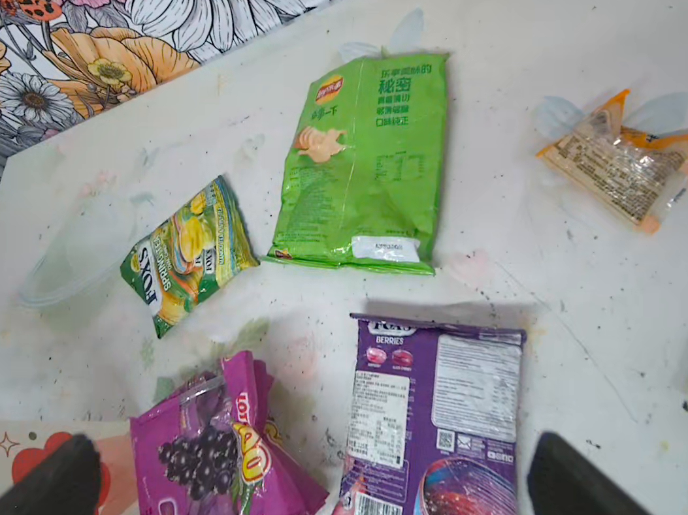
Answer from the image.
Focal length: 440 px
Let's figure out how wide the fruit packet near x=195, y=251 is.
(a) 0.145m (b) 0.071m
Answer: a
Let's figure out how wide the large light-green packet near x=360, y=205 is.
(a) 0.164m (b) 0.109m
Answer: a
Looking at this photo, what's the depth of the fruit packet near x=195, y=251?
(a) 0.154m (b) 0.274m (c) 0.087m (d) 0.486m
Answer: d
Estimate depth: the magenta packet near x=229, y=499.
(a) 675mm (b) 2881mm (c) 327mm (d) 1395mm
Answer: c
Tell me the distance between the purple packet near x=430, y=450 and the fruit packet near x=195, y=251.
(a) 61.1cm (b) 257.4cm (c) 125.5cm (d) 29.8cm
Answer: d
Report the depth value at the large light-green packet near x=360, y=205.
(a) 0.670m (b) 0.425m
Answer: b
